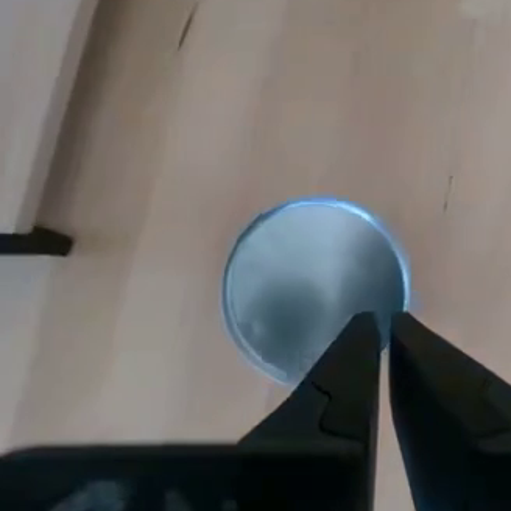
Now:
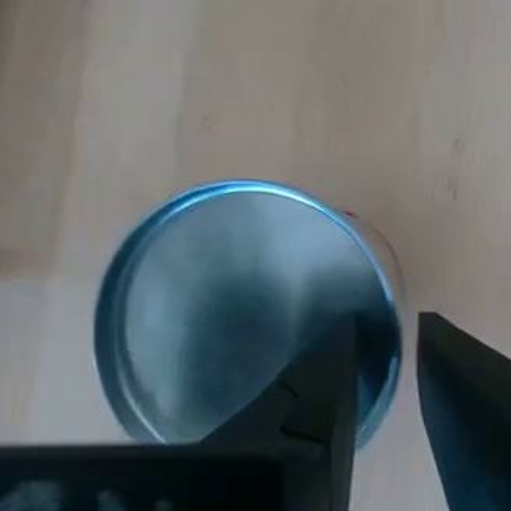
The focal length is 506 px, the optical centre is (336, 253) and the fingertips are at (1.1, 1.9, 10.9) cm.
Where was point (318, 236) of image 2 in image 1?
[366, 240]
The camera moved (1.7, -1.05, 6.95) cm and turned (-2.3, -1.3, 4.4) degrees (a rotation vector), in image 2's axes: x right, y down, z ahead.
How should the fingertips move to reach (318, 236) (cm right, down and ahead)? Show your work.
In image 1: (366, 240)
Lens distortion: small
Without the rotation = (366, 240) rotated by (2.3, 1.3, -4.4) degrees = (376, 217)
Parallax in x = 376 - 318 = 58 px
Pixels from centre = 376 - 336 = 40 px
Depth = (focal length * move right - pixels from centre * move ahead) / parallax = (506 * 1.7 - 40 * 6.95) / 58 = (860.2 - 278) / 58 = 582.2 / 58 = 10.0 cm
Right of the camera = (x - centre x) * depth / focal length = (318 - 336) * 10.0 / 506 = -0.4 cm
Down from the camera = (y - centre y) * depth / focal length = (236 - 253) * 10.0 / 506 = -0.3 cm
Offset = (right, down, depth) - fingertips = (-0.4, -0.3, 10.0) - (1.1, 1.9, 10.9) = (-1.5, -2.2, -0.9) cm
Between the fingers? no
